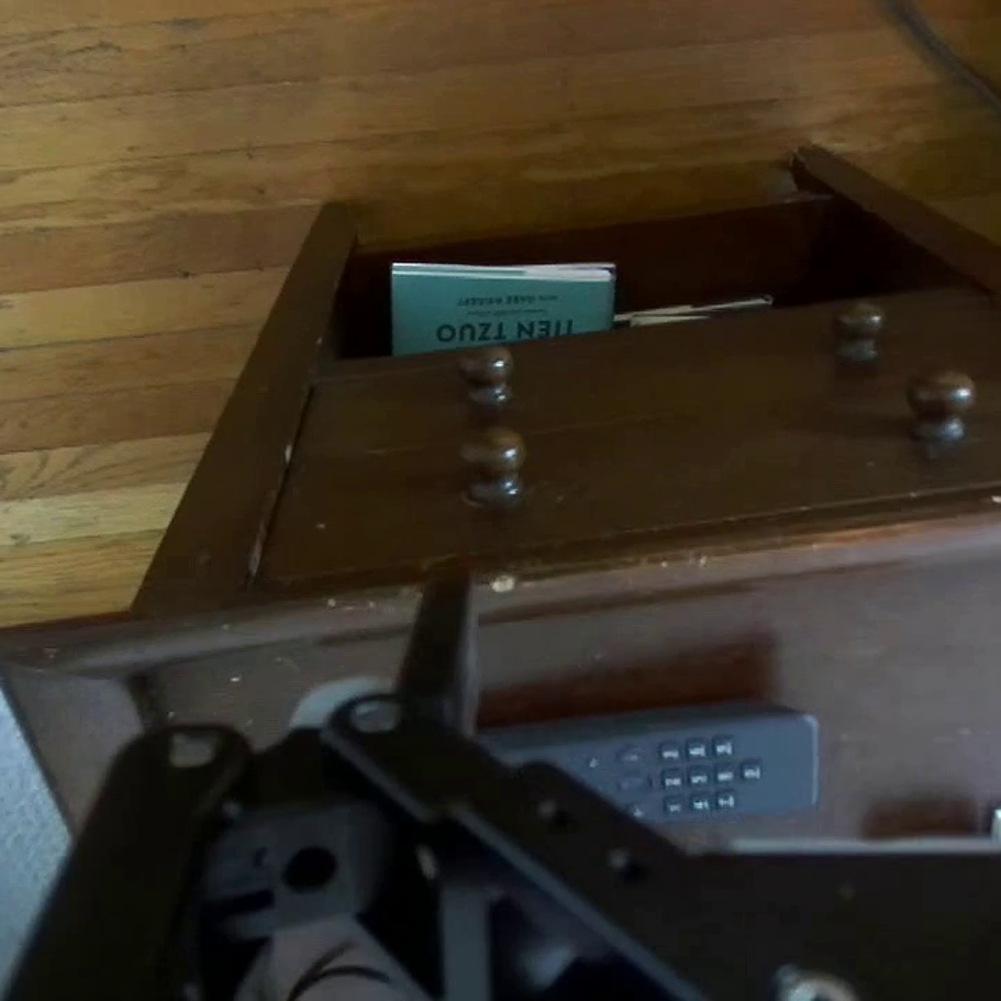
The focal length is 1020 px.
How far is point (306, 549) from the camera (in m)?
0.382
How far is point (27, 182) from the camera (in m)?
0.895
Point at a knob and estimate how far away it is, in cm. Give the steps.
Location: (943, 394)
Opposite edges: (941, 371), (941, 442)
Size in the image = 442 - 371 = 71 px
Actual size ≈ 2.9 cm
Distance from the camera = focal length × actual size / size in the image = 1020 × 2.9 / 71 = 41.7 cm
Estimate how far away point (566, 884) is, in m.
0.082
